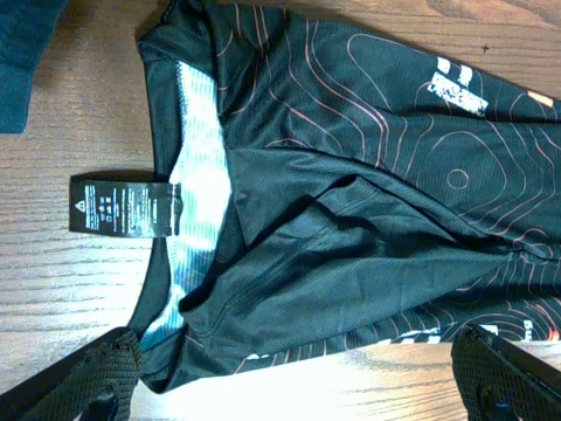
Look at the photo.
### Locate the black label with one point. (Use 'N/A' if it's out of view.)
(122,207)

### Tell me the distance from the viewpoint to the jersey @ (388,222). Give it in centimeters. (Use 'N/A' if it's out of view.)
24.4 centimeters

